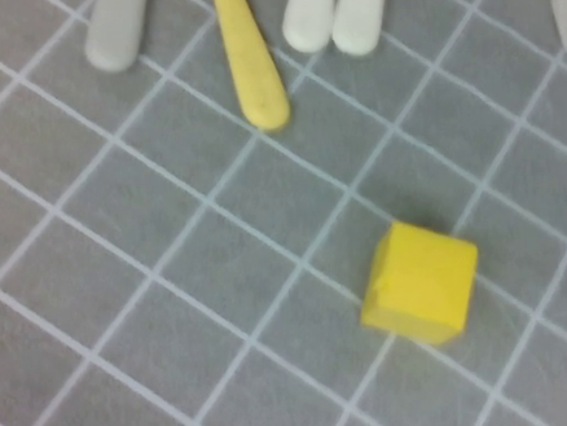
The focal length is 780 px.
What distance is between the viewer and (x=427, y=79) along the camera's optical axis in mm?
375

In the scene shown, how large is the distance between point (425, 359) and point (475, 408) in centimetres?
2.9

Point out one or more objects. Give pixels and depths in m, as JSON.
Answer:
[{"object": "yellow cube", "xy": [422, 281], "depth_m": 0.304}]

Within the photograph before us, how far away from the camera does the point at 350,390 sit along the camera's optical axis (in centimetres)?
32.4

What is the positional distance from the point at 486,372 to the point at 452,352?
17 mm

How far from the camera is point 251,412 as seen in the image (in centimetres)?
31.7

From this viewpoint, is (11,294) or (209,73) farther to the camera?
(209,73)

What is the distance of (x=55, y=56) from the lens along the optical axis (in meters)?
0.357

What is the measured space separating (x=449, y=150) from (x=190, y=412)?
16.6 cm

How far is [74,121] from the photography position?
0.349m

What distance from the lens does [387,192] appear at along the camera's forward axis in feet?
1.162

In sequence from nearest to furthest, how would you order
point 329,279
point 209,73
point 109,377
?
point 109,377 → point 329,279 → point 209,73

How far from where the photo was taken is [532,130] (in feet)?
1.224

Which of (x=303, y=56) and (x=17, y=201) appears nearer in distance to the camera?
(x=17, y=201)

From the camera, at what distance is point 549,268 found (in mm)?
351

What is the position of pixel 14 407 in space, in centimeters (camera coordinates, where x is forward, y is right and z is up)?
(30.9, -10.3, -7.5)

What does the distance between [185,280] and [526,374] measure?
0.152m

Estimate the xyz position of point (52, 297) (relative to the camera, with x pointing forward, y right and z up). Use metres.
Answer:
(0.324, -0.093, -0.034)
